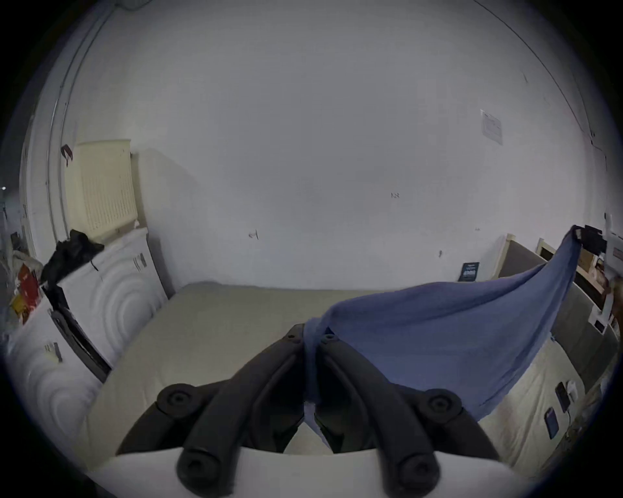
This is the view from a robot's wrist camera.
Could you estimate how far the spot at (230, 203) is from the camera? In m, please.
The camera is 0.771 m from the spot at (230, 203).
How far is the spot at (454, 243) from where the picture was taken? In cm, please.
Somewhere near 83.2 cm.
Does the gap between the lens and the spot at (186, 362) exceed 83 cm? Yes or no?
No.
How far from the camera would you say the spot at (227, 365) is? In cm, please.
Looks like 47.3 cm.
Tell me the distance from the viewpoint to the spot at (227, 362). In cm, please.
Roughly 48.3 cm from the viewpoint.
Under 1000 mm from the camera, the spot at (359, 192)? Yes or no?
Yes.
